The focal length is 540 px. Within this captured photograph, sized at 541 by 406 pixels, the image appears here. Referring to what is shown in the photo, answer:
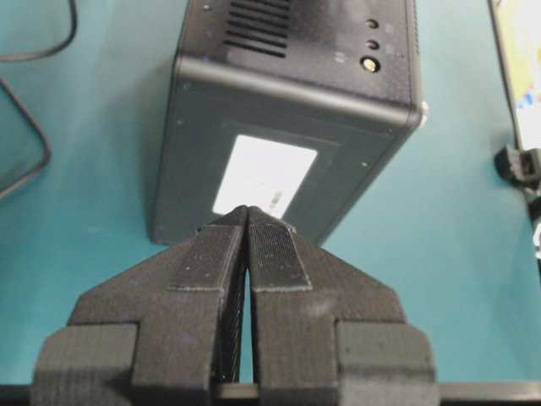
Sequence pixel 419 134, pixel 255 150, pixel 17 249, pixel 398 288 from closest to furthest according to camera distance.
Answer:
pixel 255 150 < pixel 17 249 < pixel 398 288 < pixel 419 134

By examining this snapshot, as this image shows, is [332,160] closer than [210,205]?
Yes

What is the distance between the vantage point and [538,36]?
1.237 metres

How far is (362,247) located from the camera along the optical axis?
0.439 m

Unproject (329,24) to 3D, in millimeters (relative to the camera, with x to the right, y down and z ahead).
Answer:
(34, -85, 262)

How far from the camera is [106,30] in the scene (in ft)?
1.570

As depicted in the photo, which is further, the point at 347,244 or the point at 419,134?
the point at 419,134

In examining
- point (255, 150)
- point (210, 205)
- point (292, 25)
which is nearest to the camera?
point (292, 25)

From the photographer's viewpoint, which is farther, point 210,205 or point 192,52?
point 210,205

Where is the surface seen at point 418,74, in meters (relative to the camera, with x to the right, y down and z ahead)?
(0.076, -0.061, 0.261)

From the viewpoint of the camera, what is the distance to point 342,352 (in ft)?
0.250

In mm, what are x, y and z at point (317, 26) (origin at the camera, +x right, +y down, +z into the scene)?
(27, -84, 260)

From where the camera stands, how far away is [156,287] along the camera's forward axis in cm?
9.2

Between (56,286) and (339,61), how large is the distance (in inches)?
9.62

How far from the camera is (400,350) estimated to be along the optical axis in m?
0.076

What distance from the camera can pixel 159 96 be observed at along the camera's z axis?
1.508 feet

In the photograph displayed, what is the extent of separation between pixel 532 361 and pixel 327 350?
0.421 metres

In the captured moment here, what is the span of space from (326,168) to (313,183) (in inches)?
0.66

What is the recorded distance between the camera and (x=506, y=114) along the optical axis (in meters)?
0.551

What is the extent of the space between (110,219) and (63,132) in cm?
8.4

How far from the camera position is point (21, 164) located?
0.402 metres

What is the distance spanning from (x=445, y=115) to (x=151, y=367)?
50.7 centimetres

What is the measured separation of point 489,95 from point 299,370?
0.554 metres
